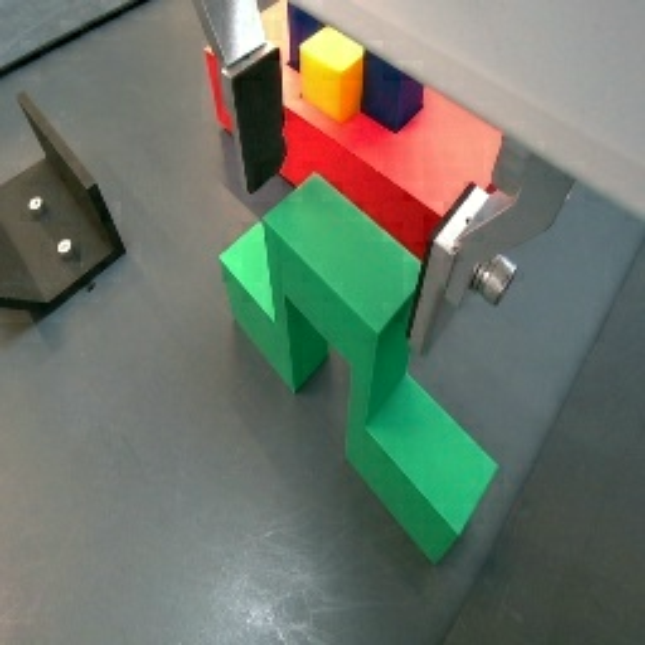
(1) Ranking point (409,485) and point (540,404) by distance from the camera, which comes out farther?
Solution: Point (540,404).
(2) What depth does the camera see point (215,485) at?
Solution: Approximately 0.212 m.
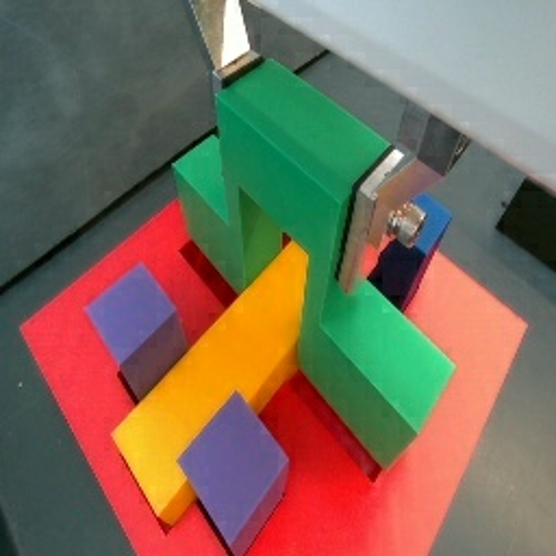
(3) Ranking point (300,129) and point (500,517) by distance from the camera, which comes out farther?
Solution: Point (500,517).
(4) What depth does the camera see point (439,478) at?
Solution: Approximately 0.177 m.
